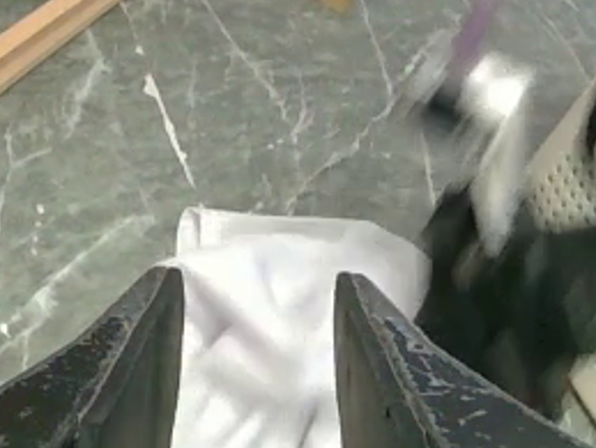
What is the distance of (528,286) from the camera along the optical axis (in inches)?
14.06

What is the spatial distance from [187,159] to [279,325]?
0.150m

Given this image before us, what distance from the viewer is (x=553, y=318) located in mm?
354

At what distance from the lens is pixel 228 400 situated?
467 millimetres

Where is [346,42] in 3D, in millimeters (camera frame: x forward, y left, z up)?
(730, -39, 149)

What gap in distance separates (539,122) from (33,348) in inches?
18.73

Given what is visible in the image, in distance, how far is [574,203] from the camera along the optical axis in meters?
0.565

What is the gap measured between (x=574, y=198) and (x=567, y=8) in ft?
1.344

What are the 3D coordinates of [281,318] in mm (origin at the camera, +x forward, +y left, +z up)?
(496, 9, -51)

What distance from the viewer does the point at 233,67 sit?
659 millimetres

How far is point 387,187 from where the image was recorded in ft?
2.106

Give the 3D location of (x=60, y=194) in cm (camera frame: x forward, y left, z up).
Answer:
(53.3, 14.1, 1.8)

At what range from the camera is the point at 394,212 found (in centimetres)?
63.2

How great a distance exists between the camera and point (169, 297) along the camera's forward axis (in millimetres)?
137

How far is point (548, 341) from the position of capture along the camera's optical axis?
1.170 ft

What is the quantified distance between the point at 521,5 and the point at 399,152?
29.5 cm
